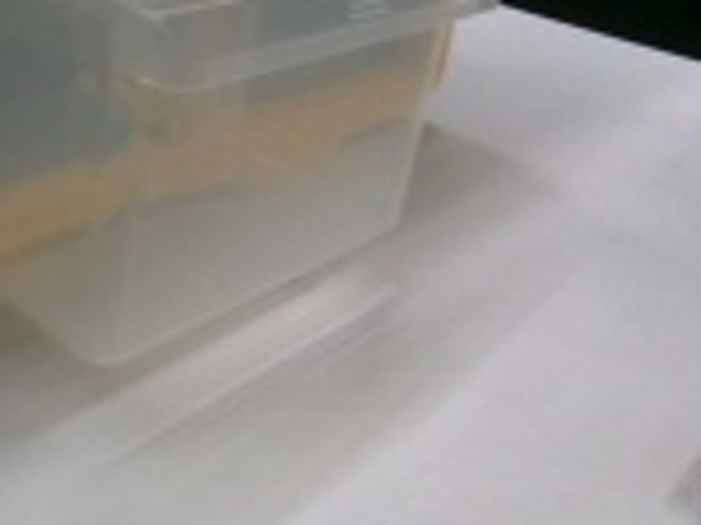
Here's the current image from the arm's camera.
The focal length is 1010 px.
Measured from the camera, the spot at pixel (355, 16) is 209 mm away.
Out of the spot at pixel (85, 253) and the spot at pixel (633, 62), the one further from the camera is the spot at pixel (633, 62).
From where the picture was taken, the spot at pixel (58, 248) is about 211 mm away.
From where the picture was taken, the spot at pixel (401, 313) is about 285 mm away.
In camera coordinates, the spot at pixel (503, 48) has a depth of 488 mm.
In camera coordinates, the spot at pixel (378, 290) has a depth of 294 mm.
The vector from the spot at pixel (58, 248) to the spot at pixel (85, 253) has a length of 8 mm.
